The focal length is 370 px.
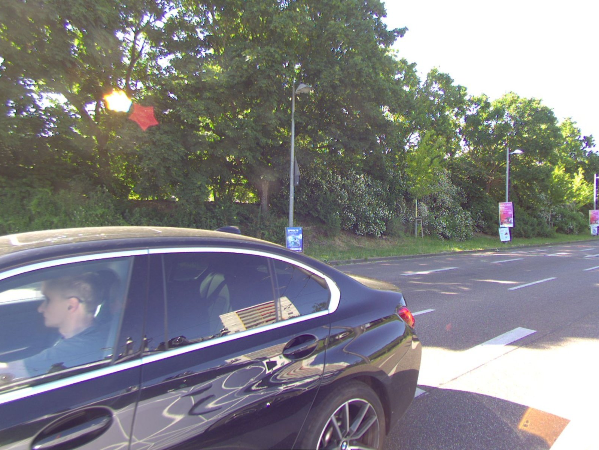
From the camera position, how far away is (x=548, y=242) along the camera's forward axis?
26768 mm

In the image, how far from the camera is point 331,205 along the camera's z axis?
65.3 ft

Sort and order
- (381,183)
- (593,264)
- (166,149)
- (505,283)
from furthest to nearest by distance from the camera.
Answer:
(381,183) > (593,264) > (166,149) > (505,283)

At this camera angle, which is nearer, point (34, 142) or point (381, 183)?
point (34, 142)

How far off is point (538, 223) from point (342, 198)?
2158cm

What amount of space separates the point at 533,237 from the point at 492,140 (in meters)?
8.67

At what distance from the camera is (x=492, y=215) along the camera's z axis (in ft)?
96.0

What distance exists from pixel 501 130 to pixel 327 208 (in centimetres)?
1653

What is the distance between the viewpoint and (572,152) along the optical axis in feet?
162

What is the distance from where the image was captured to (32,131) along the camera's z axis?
1338 cm

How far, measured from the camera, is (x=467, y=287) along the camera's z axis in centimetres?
888

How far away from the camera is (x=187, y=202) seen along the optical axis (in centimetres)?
1325

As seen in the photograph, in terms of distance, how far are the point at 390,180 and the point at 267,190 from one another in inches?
462

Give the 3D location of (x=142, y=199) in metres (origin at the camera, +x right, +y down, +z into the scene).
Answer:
(-7.05, -1.11, 16.60)

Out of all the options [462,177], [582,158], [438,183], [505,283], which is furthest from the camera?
[582,158]

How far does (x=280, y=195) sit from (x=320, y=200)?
2122 millimetres

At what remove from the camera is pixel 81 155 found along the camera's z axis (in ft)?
47.3

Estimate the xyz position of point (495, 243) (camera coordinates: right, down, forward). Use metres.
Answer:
(12.24, 1.10, 23.30)

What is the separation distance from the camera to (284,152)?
1527cm

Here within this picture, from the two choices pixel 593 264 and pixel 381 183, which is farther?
pixel 381 183

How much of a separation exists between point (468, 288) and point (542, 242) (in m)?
22.0

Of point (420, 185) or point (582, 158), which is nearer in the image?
point (420, 185)

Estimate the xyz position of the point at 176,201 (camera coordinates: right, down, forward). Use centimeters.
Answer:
(-495, -89, 1490)
